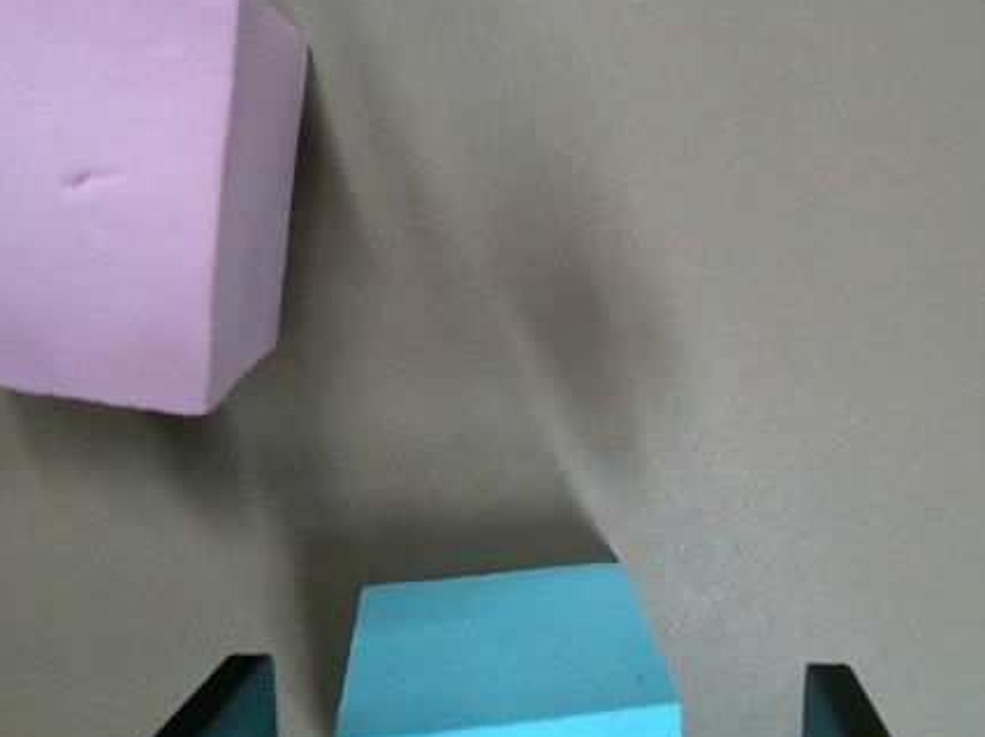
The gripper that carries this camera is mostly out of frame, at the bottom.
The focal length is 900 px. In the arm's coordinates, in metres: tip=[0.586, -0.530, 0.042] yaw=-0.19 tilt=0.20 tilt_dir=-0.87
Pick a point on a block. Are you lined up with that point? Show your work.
Block: pixel (73, 117)
Spot straight below the gripper: (541, 708)
Gap right in the image ≈ -0.061 m
Gap up in the image ≈ 0.105 m
Image right, in the arm's axes = (cos(yaw), sin(yaw)) = (cos(-0.19), sin(-0.19)) = (0.982, -0.189)
Image up, in the arm's axes = (-sin(yaw), cos(yaw)) = (0.189, 0.982)
Move = gap right · image right + gap up · image up = -0.061 · (0.982, -0.189) + 0.105 · (0.189, 0.982) = (-0.040, 0.115) m
Goal = tip + move = (0.586, -0.530) + (-0.040, 0.115) = (0.546, -0.415) m
Distance to move = √((-0.040)² + 0.115²) = 0.122 m
Lined up (within 0.02 m)? 0.122 ≥ 0.02, so no
